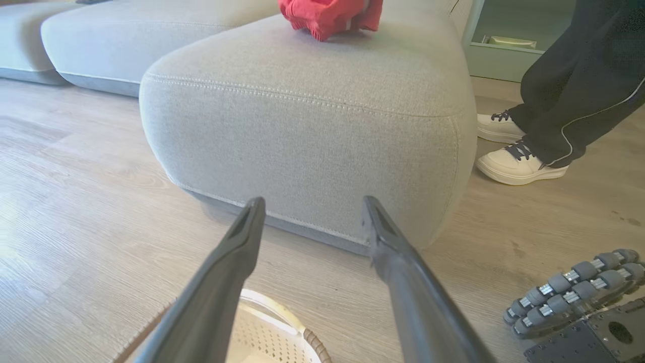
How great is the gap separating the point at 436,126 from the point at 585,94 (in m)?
0.559

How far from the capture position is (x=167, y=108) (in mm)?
396

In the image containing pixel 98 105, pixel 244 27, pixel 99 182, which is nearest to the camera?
pixel 244 27

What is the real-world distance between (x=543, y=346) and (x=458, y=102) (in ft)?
1.185

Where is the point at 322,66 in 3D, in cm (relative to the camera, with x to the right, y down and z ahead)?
(0.2, -15.1, 34.6)

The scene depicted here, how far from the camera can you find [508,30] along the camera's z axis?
1.391m

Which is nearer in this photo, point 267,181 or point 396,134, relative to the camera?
point 396,134

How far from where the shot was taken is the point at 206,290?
64mm

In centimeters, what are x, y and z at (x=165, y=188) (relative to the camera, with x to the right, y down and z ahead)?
(-43.0, 3.8, 68.1)

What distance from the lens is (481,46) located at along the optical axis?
53.05 inches

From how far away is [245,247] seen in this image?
81mm

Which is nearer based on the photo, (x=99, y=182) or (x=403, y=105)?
(x=403, y=105)

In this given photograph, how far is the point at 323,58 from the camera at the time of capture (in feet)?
1.182

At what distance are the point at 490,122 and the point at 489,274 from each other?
0.610 m

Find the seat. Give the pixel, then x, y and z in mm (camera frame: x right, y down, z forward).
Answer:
[312, 116], at (-11, -76, 322)

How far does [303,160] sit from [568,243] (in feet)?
2.210

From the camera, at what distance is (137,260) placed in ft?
1.669

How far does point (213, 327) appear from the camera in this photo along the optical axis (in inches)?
2.39
